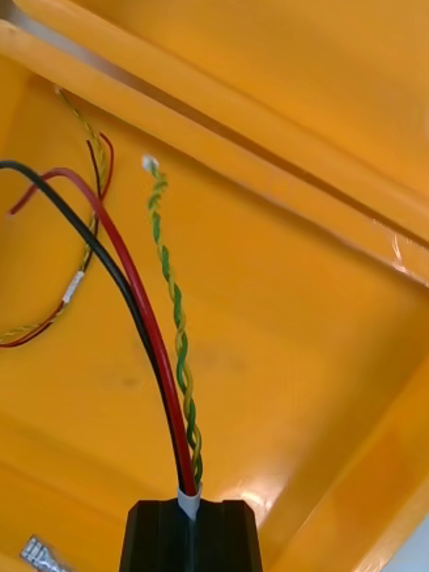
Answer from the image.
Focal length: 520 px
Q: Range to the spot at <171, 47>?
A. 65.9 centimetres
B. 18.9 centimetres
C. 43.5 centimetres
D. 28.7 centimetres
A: D.
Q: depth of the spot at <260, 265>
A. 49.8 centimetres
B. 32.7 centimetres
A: B.
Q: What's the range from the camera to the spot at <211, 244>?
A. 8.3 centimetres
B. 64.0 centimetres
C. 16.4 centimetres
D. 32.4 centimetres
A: D.
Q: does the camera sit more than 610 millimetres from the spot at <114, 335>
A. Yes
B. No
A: B.
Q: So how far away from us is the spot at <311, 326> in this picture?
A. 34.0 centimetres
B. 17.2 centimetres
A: A.
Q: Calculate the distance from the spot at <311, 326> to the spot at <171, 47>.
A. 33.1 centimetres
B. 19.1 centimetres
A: B.
